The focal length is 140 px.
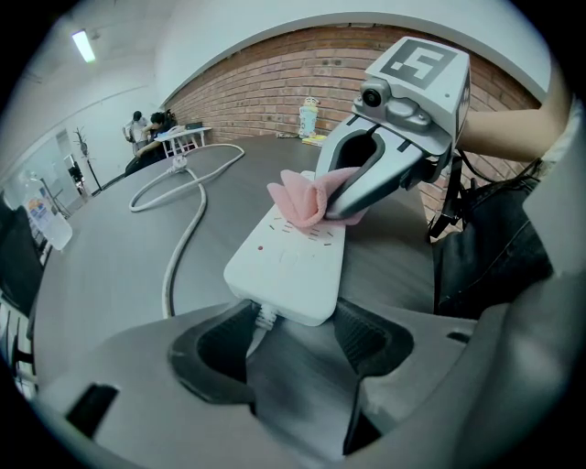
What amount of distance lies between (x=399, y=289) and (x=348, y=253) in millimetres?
69

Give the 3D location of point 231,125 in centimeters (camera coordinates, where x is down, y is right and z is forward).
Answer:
(-107.2, -62.9, 111.0)

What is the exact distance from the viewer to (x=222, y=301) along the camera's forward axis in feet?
0.339

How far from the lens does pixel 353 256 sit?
147 mm

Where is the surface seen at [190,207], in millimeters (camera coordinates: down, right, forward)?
(-40, -163, 188)

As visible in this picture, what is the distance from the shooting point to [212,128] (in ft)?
4.272

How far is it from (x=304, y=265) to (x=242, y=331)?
2.45 inches

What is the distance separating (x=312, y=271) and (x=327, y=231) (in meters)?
0.048

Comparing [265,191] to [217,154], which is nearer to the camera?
[265,191]

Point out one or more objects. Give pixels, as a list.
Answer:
- cloth (301, 198)

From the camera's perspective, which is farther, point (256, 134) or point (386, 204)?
point (256, 134)

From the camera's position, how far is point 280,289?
0.292 feet

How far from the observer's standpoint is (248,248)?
11.0 centimetres

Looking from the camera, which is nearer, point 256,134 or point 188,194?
point 188,194

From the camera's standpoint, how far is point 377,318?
2.15 inches

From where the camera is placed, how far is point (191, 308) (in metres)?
0.095

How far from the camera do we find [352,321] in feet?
0.214

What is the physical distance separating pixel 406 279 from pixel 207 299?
205 mm
